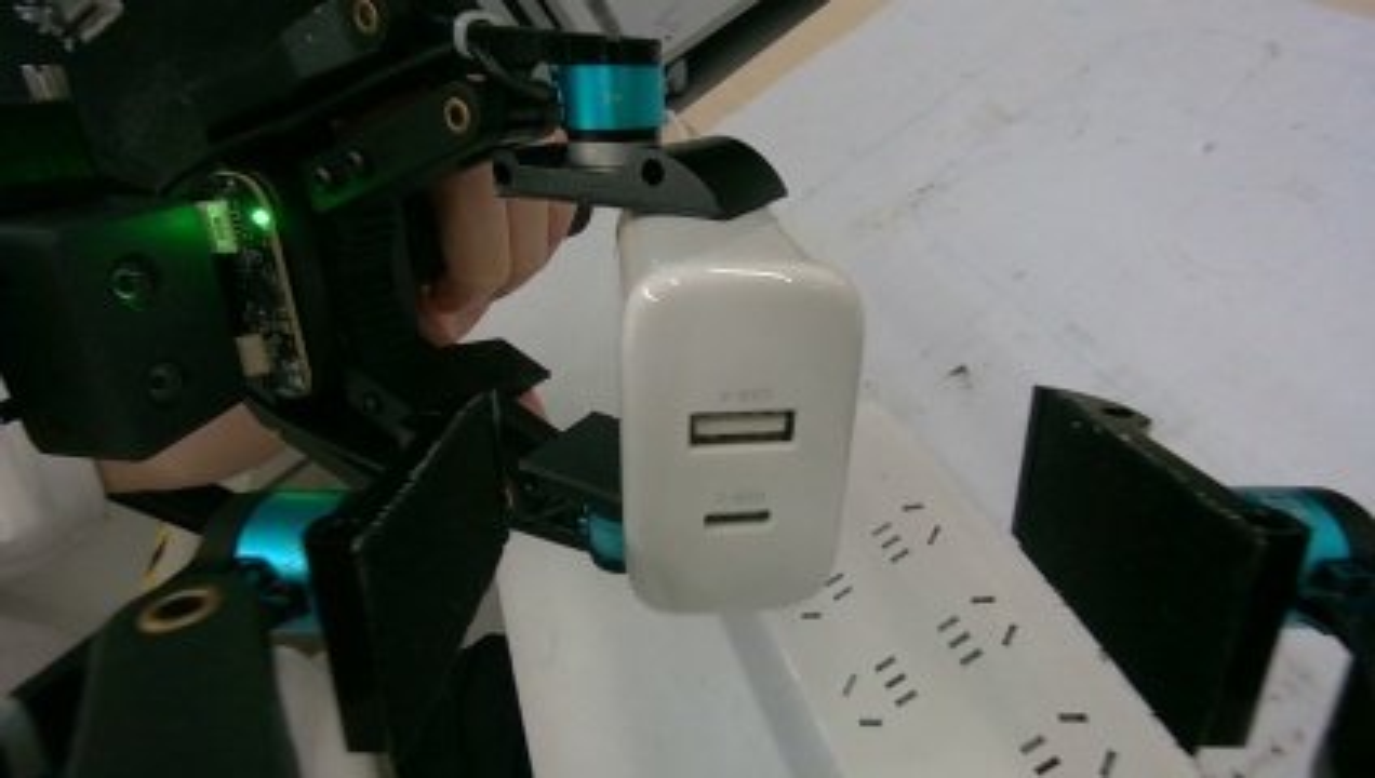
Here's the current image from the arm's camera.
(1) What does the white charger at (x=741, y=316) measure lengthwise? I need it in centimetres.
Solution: Around 5.7 centimeters
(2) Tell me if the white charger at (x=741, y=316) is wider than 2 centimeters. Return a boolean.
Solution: True
